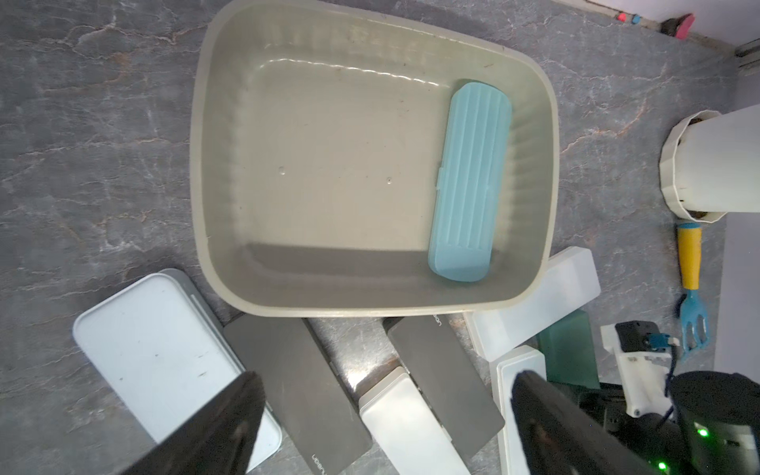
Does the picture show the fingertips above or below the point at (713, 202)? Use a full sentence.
The fingertips appear below the point at (713, 202) in the picture.
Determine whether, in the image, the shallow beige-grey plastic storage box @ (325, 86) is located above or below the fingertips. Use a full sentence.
The shallow beige-grey plastic storage box @ (325, 86) appears above the fingertips in the image.
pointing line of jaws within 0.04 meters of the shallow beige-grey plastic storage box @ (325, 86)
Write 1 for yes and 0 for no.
0
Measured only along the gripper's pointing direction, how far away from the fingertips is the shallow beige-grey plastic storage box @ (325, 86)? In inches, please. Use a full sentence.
The fingertips would come level with the shallow beige-grey plastic storage box @ (325, 86) after a forward move of 10.5 inches.
